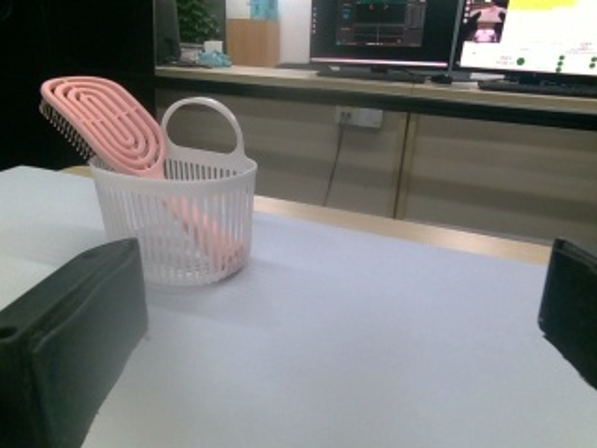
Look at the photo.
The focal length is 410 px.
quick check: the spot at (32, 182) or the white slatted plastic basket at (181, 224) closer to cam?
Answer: white slatted plastic basket at (181, 224)
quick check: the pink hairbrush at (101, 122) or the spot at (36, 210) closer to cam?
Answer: pink hairbrush at (101, 122)
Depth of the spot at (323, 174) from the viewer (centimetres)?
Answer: 160.4
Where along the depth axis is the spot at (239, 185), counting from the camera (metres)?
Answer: 0.315
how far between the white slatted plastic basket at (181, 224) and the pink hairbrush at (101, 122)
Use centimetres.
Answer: 12.6
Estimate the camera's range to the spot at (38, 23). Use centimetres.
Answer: 112.3
